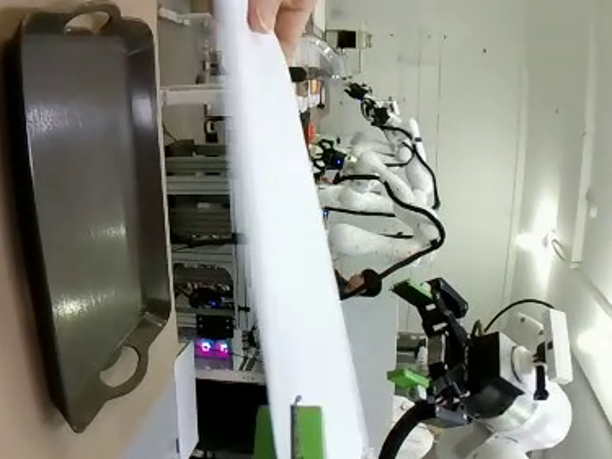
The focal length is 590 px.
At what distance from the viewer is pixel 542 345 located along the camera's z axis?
55.1cm

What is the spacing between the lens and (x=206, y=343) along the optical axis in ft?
9.289

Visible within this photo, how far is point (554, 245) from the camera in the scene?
14.278 ft

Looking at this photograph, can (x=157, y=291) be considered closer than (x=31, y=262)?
No

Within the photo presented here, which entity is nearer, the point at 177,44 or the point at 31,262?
the point at 31,262

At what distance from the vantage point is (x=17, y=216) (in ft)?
1.547

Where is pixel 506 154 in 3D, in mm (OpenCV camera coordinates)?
(1858, -716, 5221)

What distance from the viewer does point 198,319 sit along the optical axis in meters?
2.656

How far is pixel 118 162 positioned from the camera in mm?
667

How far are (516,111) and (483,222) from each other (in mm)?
1092

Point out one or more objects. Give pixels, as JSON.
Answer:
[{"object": "sheet", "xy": [274, 203]}]

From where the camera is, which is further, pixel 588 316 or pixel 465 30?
pixel 465 30

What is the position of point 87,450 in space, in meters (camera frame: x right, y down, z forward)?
(-0.247, 0.245, 0.597)

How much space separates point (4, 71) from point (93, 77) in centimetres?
15.8

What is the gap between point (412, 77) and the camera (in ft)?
17.270

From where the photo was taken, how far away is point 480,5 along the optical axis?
4987mm

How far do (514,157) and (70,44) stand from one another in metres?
5.171

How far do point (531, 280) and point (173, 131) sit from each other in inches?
127.49
